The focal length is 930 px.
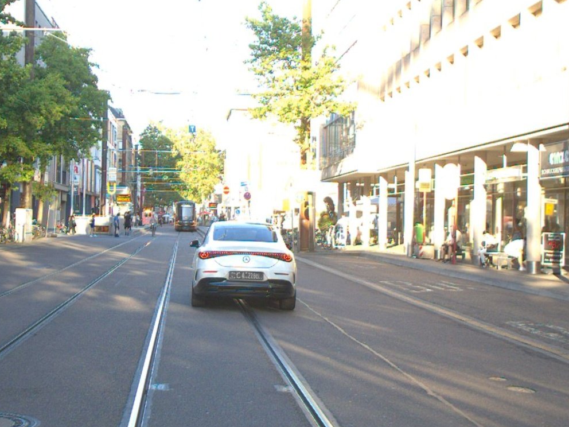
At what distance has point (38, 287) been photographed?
767 inches

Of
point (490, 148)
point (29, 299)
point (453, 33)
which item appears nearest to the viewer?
point (29, 299)

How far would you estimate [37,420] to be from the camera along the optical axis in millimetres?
6768

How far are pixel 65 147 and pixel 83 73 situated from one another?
4.57 meters

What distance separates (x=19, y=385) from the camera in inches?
325

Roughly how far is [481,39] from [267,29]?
50.3 feet

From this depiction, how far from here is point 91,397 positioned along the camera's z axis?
7.72 m

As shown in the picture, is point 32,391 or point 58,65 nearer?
point 32,391

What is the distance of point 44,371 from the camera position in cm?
906

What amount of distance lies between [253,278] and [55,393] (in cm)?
730

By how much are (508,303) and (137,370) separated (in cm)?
1120

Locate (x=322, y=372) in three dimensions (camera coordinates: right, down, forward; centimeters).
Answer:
(38, 153, 942)

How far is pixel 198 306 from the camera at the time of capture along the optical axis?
51.4ft

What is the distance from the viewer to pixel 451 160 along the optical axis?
39.1 meters

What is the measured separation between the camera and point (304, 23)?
142 feet

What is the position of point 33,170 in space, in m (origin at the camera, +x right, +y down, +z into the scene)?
(-13.02, -2.14, 47.29)

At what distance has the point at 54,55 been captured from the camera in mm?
54862

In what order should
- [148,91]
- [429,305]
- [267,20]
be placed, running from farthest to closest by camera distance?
[148,91] > [267,20] > [429,305]

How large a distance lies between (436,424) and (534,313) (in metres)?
10.2

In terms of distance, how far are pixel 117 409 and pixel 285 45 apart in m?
39.4

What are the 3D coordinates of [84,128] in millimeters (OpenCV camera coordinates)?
(-11966, -4809, 54579)

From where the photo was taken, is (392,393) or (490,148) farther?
(490,148)
